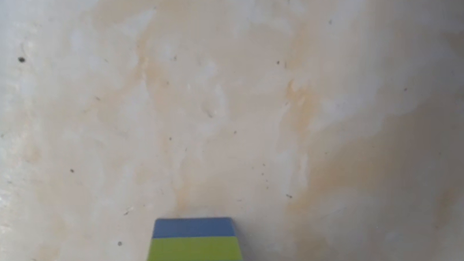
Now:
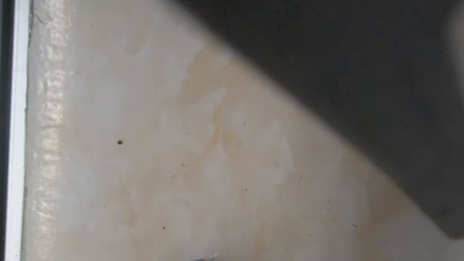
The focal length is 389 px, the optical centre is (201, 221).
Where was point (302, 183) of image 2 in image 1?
[235, 139]
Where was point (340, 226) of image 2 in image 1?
[273, 194]
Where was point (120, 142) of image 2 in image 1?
[21, 59]
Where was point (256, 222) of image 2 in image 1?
[179, 178]
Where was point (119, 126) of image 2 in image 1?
[22, 39]
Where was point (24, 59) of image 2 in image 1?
out of view
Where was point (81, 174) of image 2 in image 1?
out of view
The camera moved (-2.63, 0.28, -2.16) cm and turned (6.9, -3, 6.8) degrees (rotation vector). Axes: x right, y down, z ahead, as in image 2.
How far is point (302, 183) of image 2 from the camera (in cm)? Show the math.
Same point in image 1: (235, 139)
Lens distortion: small, but non-square pixels can throw off triangulation
Estimated depth ≈ 17.3 cm
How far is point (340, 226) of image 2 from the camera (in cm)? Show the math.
Same point in image 1: (273, 194)
Lens distortion: small
Corrected for the turn = (273, 194) rotated by (-6.9, 3, -6.8) degrees = (293, 231)
Disparity in x = 293 - 340 = -47 px
Pixels from centre = 293 - 201 = 92 px
Depth = (focal length · move right - pixels from centre · move ahead) / disparity = (389 · (-2.63) - 92 · (-2.16)) / (-47) = (-1023.07 - (-198.72)) / (-47) = -824.35 / (-47) = 17.5 cm
